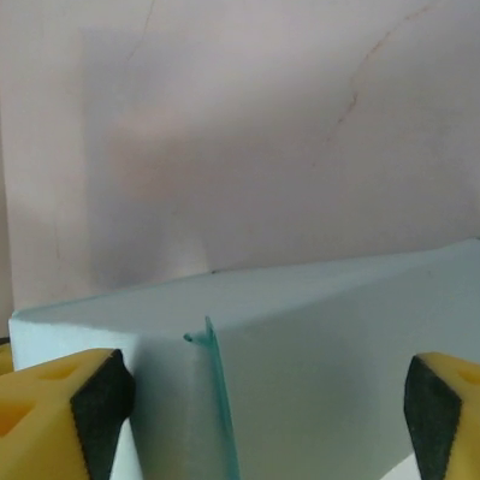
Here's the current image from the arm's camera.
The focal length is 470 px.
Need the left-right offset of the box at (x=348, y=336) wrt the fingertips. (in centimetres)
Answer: right by 1.8 centimetres
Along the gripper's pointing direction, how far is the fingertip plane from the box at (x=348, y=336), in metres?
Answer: 0.009 metres
